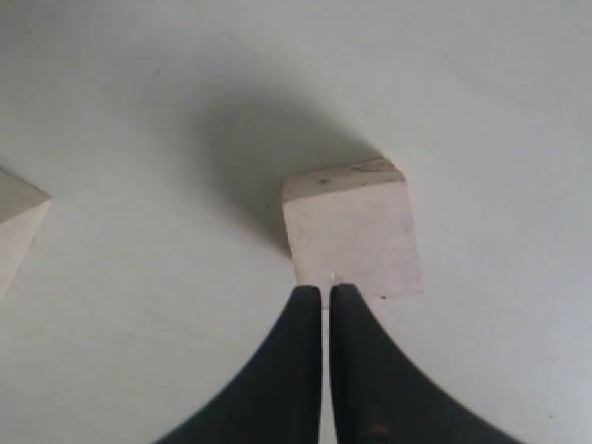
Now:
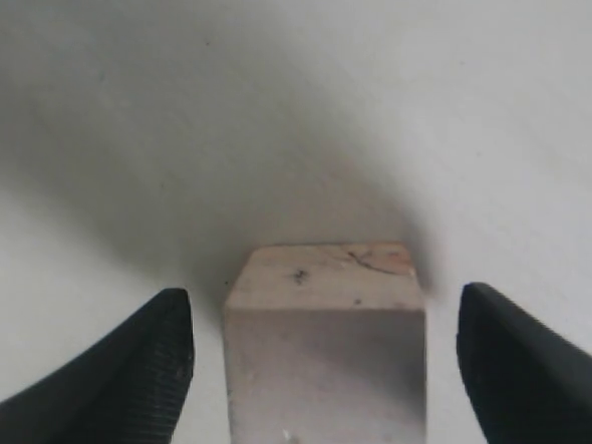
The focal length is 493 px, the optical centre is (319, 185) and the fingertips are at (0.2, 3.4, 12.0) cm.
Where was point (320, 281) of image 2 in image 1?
[337, 181]
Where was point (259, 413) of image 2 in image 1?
[313, 262]
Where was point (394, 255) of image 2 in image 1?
[381, 163]
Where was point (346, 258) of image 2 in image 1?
[350, 170]
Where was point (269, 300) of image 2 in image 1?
[308, 193]
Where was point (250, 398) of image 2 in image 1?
[306, 252]
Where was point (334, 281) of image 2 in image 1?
[346, 179]
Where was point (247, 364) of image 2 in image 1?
[302, 232]
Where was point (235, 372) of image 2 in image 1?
[295, 239]
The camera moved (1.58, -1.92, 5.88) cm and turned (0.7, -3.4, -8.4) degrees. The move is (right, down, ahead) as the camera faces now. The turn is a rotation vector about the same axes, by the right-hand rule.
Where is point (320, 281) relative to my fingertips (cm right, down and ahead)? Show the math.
Same point in image 1: (337, 181)
Lens distortion: small
Corrected for the turn = (337, 181) rotated by (-0.7, 3.4, 8.4) degrees = (366, 192)
Shift in y = 192 − 281 = -89 px
Pixels from centre = 192 − 185 = 7 px
Depth = (focal length × move down − pixels from centre × move ahead) / shift = (493 × (-1.92) − 7 × 5.88) / (-89) = (-946.56 − 41.16) / (-89) = -987.72 / (-89) = 11.1 cm
Right of the camera = (x − centre x) × depth / focal length = (320 − 319) × 11.1 / 493 = 0.0 cm
Down from the camera = (y − centre y) × depth / focal length = (281 − 185) × 11.1 / 493 = 2.2 cm
From the fingertips = (right, down, depth) − fingertips = (0.0, 2.2, 11.1) − (0.2, 3.4, 12.0) = (-0.2, -1.2, -0.9) cm
Between the fingers? maybe
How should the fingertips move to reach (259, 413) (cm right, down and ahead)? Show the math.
Same point in image 1: (313, 262)
Lens distortion: small
Corrected for the turn = (313, 262) rotated by (-0.7, 3.4, 8.4) degrees = (331, 269)
Shift in y = 269 − 413 = -144 px
Pixels from centre = 269 − 185 = 84 px
Depth = (focal length × move down − pixels from centre × move ahead) / shift = (493 × (-1.92) − 84 × 5.88) / (-144) = (-946.56 − 493.92) / (-144) = -1440.48 / (-144) = 10.0 cm
Right of the camera = (x − centre x) × depth / focal length = (259 − 319) × 10.0 / 493 = -1.2 cm
Down from the camera = (y − centre y) × depth / focal length = (413 − 185) × 10.0 / 493 = 4.6 cm
From the fingertips = (right, down, depth) − fingertips = (-1.2, 4.6, 10.0) − (0.2, 3.4, 12.0) = (-1.4, 1.2, -2.0) cm
Between the fingers? yes
